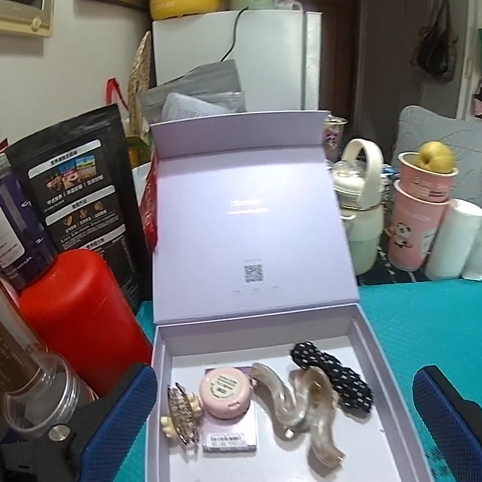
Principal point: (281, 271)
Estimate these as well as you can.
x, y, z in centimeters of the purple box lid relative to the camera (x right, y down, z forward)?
[-3.5, -5.4, 35.2]
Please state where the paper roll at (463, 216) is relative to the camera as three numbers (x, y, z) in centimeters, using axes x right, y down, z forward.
[25.6, -8.3, 38.3]
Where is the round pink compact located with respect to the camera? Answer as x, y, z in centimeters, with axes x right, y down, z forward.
[-5.2, 10.8, 27.3]
